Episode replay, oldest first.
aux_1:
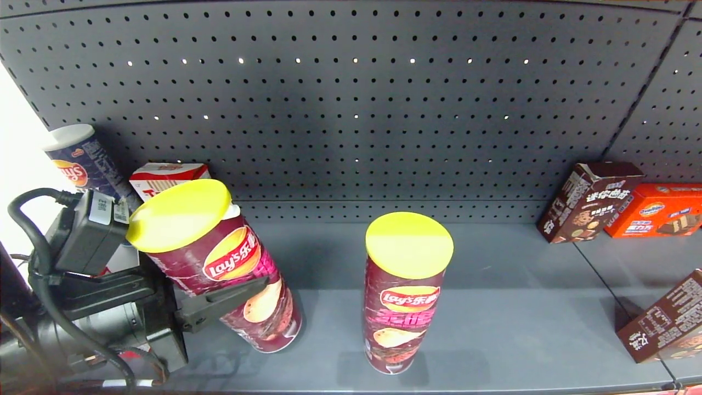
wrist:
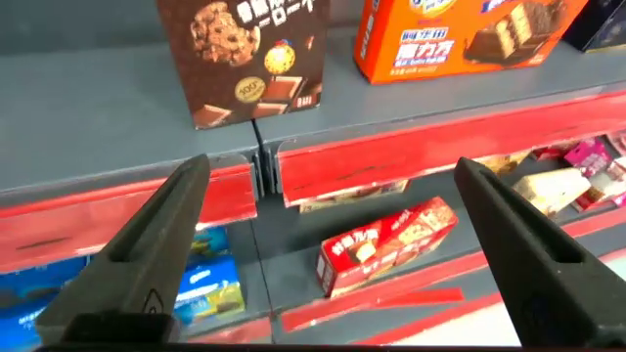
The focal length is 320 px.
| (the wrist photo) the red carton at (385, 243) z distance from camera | 0.394 metres |
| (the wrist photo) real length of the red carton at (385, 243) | 0.200 metres |
